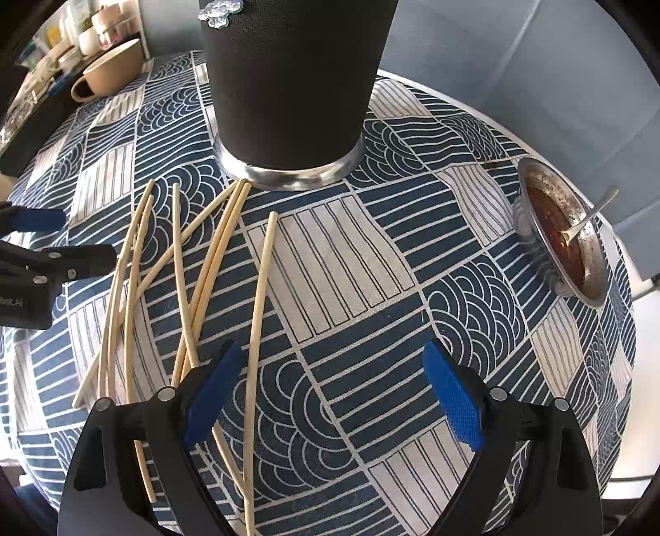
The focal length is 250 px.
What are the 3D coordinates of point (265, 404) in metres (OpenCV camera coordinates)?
(-0.032, 0.065, 0.112)

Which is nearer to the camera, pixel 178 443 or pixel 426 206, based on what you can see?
pixel 178 443

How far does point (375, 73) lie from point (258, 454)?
0.714ft

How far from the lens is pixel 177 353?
0.366 feet

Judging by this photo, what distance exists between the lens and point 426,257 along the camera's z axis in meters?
0.15

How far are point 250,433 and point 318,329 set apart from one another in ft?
0.22

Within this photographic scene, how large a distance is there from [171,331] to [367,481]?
0.13 meters

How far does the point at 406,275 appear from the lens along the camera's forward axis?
14.6 cm

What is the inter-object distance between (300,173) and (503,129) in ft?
0.96

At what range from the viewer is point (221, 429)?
0.10 m

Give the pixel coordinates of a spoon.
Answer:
(590, 215)

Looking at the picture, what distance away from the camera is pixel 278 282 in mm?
135

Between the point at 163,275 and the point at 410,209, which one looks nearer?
the point at 163,275

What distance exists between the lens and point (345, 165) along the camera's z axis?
16.5 centimetres

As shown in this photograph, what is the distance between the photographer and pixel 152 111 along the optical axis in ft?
0.59

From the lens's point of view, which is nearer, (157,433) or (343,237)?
(157,433)

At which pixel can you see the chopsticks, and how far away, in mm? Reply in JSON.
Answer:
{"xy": [181, 268], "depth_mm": 128}

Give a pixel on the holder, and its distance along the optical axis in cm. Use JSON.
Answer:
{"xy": [288, 83], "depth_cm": 9.3}

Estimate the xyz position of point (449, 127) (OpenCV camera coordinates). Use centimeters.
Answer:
(12.8, -15.7, 21.6)

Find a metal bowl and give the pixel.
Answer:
(594,284)

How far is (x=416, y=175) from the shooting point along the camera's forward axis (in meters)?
0.18
